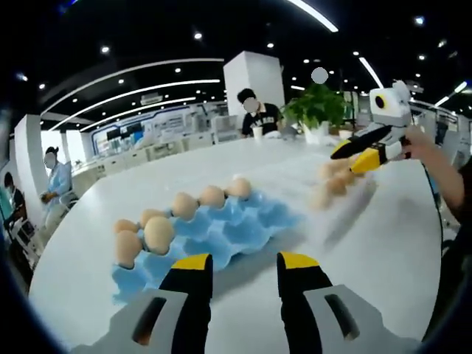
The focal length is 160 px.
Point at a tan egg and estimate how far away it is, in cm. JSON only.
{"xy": [212, 197], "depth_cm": 23.0}
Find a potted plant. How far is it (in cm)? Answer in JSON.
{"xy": [318, 110], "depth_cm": 60.7}
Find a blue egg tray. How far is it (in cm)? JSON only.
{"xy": [240, 228], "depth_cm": 18.2}
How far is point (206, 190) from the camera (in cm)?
23.8
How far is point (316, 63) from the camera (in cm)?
319.7
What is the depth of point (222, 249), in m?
0.153
